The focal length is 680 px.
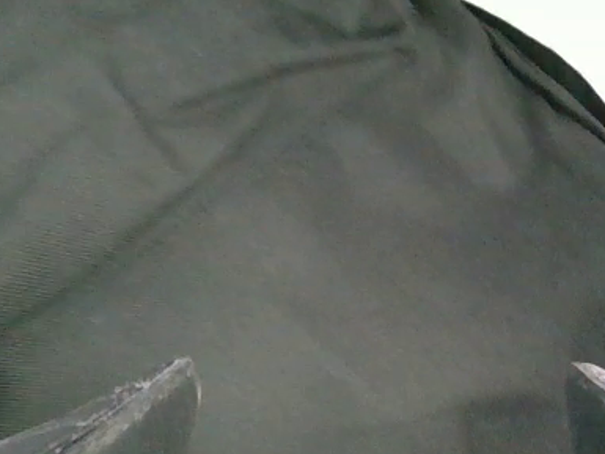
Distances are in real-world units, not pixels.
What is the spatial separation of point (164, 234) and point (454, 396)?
0.115 metres

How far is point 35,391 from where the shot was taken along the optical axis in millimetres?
198

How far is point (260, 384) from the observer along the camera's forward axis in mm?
221

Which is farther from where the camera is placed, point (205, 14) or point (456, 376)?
point (205, 14)

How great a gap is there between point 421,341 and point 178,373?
0.121 metres

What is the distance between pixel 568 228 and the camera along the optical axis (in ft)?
0.887

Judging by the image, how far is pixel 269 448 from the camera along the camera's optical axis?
0.212 m

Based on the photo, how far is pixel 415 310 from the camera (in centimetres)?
24.6

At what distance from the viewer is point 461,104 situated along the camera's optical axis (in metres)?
0.295

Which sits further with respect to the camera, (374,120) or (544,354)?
(374,120)

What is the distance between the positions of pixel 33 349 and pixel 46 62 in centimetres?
9.7

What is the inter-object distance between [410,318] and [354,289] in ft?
0.077

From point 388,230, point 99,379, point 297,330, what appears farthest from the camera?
point 388,230

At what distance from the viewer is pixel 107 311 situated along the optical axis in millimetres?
215

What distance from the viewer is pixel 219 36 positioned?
0.861 feet

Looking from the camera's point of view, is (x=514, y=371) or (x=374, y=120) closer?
(x=514, y=371)

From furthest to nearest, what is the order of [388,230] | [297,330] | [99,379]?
[388,230]
[297,330]
[99,379]

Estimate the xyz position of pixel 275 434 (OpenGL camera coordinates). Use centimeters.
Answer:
(-0.8, -6.7, -21.5)

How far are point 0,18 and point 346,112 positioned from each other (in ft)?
0.407

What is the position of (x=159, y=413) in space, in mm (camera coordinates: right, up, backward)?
(-27, -36, -130)

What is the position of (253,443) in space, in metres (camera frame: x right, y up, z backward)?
(-0.015, -0.069, -0.212)

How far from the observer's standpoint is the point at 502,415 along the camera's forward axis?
0.763 feet
